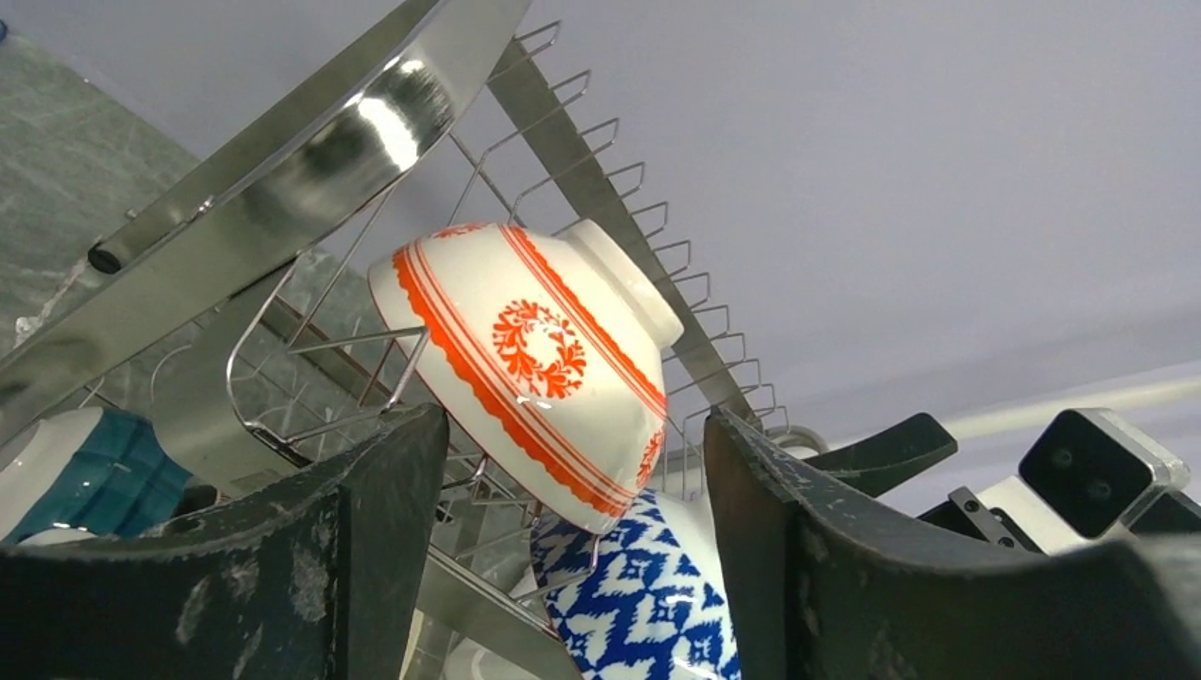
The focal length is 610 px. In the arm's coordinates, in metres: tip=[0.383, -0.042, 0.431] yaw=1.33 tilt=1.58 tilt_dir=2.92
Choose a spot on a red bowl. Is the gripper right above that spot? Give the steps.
Red bowl: pixel (547, 367)
Going straight down, the gripper lands at: (546, 424)
Offset right in the image ≈ -0.006 m
Offset up in the image ≈ 0.013 m
Image right, in the arm's axes = (cos(yaw), sin(yaw)) = (cos(1.33), sin(1.33)) = (0.238, 0.971)
Image up, in the arm's axes = (-sin(yaw), cos(yaw)) = (-0.971, 0.238)
Move = offset right * image right + offset up * image up = -0.006 * (0.238, 0.971) + 0.013 * (-0.971, 0.238) = (-0.014, -0.003) m
New position = tip + move = (0.383, -0.042) + (-0.014, -0.003) = (0.369, -0.045) m
Distance to move = sqrt((-0.014)^2 + (-0.003)^2) = 0.014 m
Lined up (within 0.02 m)? 0.014 < 0.02, so yes
